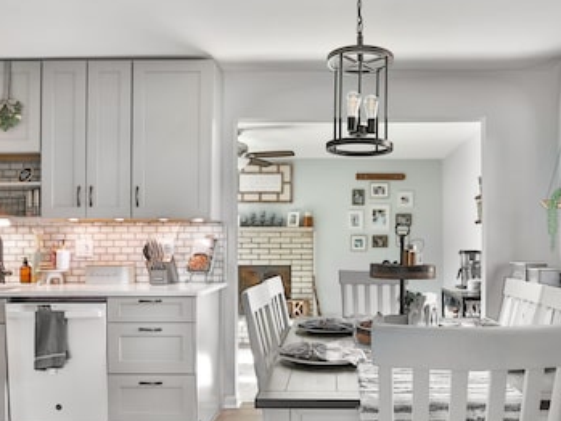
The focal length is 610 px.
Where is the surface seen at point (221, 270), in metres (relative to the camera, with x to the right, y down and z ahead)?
(-0.44, 0.46, 4.65)

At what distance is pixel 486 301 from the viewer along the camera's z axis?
171 inches

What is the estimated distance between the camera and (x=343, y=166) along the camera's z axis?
898 cm

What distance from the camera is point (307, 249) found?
8892 mm

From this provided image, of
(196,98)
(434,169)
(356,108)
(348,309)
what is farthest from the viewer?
(434,169)

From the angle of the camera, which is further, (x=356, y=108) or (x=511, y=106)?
(x=511, y=106)

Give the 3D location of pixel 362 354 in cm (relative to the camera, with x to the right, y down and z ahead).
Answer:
(29, 51, 213)

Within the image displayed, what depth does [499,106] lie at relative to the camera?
4438 millimetres

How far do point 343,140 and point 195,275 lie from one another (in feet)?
8.04

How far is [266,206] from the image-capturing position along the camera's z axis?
29.9 ft

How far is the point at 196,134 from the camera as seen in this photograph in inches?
170

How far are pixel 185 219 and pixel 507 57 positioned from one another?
2491mm

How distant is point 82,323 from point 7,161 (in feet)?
5.18

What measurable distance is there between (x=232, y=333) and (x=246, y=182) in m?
4.73

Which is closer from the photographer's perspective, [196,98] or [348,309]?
[348,309]

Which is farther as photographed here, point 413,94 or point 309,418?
point 413,94

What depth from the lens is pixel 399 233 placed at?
7.84 ft

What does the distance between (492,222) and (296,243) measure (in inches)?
186

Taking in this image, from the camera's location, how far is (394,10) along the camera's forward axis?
11.1 feet

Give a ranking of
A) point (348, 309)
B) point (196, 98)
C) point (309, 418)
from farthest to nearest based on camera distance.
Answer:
point (196, 98), point (348, 309), point (309, 418)

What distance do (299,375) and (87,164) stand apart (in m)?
2.94

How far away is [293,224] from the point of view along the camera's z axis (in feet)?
29.3

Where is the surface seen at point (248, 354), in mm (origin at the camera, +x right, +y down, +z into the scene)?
(-332, 1522, 6430)
